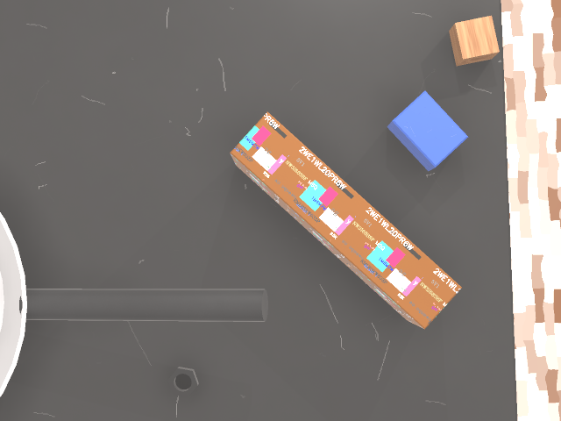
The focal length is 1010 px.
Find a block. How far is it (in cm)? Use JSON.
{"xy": [427, 132], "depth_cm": 71.5}
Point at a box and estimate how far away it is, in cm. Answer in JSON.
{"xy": [344, 222], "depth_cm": 65.4}
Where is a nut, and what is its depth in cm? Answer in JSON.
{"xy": [174, 387], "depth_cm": 73.2}
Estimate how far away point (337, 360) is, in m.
0.743
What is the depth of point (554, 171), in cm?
160.8
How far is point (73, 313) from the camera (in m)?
0.695
